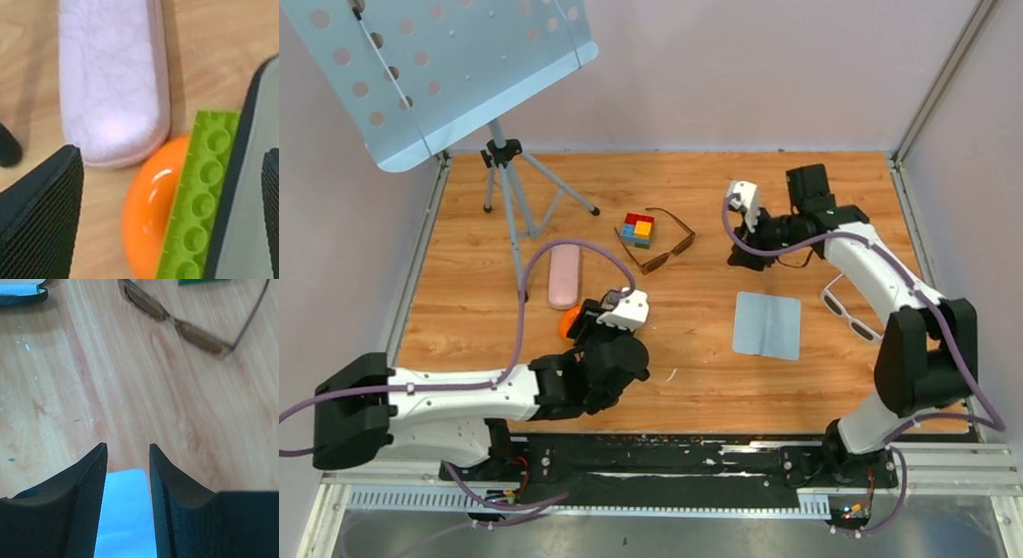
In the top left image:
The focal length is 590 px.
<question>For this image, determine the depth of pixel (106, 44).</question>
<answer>335 mm.</answer>
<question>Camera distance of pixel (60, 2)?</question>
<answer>Around 366 mm.</answer>
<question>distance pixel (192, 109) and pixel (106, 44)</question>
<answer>Somewhere around 62 mm.</answer>
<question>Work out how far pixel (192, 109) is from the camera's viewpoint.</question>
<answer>The depth is 337 mm.</answer>
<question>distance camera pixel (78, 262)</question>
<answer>Somewhere near 338 mm.</answer>
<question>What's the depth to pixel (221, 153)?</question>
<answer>281 mm from the camera.</answer>
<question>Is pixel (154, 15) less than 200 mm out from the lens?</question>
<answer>Nope.</answer>
